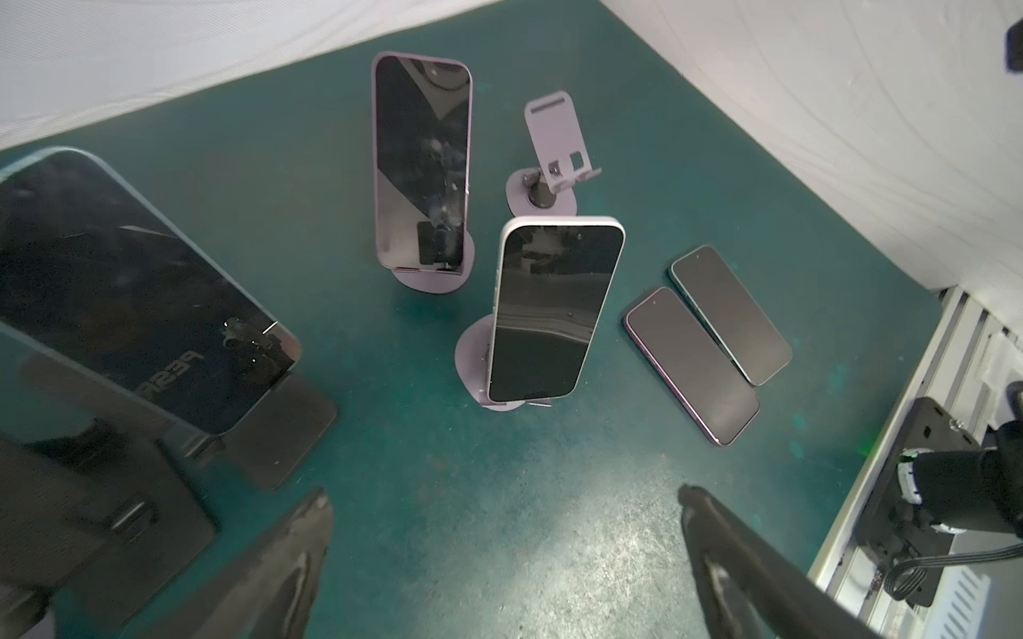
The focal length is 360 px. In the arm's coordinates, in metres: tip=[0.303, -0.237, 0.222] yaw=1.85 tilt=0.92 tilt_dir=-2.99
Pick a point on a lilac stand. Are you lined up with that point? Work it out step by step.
Lilac stand: pixel (474, 342)
Where the gripper would land if lowered straight down: (454, 498)
Error right in the picture ≈ 0.012 m
Error up in the picture ≈ 0.121 m
Picture right, in the arm's axes = (cos(yaw), sin(yaw)) = (cos(1.85), sin(1.85)) = (-0.276, 0.961)
Picture up, in the arm's axes = (-sin(yaw), cos(yaw)) = (-0.961, -0.276)
Move = error right × picture right + error up × picture up = 0.012 × (-0.276, 0.961) + 0.121 × (-0.961, -0.276) = (-0.120, -0.022) m
Goal = tip + move = (0.303, -0.237) + (-0.120, -0.022) = (0.183, -0.259) m
Distance to move = √((-0.120)² + (-0.022)²) = 0.122 m
Lined up (within 0.02 m)? 0.122 ≥ 0.02, so no
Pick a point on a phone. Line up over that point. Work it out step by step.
Phone: pixel (559, 254)
Where the gripper would land if lowered straight down: (454, 498)
Error right in the picture ≈ 0.043 m
Error up in the picture ≈ 0.116 m
Picture right, in the arm's axes = (cos(yaw), sin(yaw)) = (cos(1.85), sin(1.85)) = (-0.276, 0.961)
Picture up, in the arm's axes = (-sin(yaw), cos(yaw)) = (-0.961, -0.276)
Move = error right × picture right + error up × picture up = 0.043 × (-0.276, 0.961) + 0.116 × (-0.961, -0.276) = (-0.123, 0.009) m
Goal = tip + move = (0.303, -0.237) + (-0.123, 0.009) = (0.180, -0.228) m
Distance to move = √((-0.123)² + 0.009²) = 0.123 m
Lined up already (within 0.02 m)? 0.123 ≥ 0.02, so no
